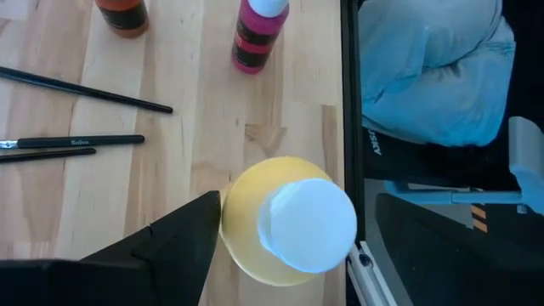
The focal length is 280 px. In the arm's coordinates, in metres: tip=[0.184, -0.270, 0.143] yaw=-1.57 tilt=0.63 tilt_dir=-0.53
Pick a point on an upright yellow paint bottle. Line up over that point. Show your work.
Upright yellow paint bottle: at (285, 223)
Where the gripper would land: (299, 203)
Error right in the image ≈ -0.020 m
Error up in the image ≈ -0.006 m
Image right, in the arm's axes = (cos(yaw), sin(yaw)) = (cos(-1.57), sin(-1.57)) = (0.001, -1.000)
Image up, in the arm's axes = (-sin(yaw), cos(yaw)) = (1.000, 0.001)
Move = error right * image right + error up * image up = -0.020 * (0.001, -1.000) + (-0.006) * (1.000, 0.001) = (-0.006, 0.020) m
Goal = tip + move = (0.184, -0.270) + (-0.006, 0.020) = (0.178, -0.250) m
Distance to move = sqrt((-0.006)^2 + 0.020^2) = 0.021 m
Lined up before moving (within 0.02 m)? 0.021 >= 0.02, so no
